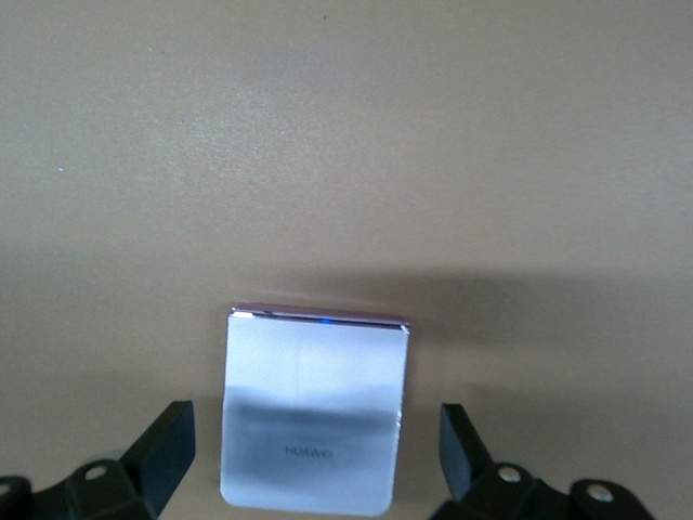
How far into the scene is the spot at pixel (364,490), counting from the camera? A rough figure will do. 177 mm.
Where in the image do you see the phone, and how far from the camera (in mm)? (315,412), 175 mm
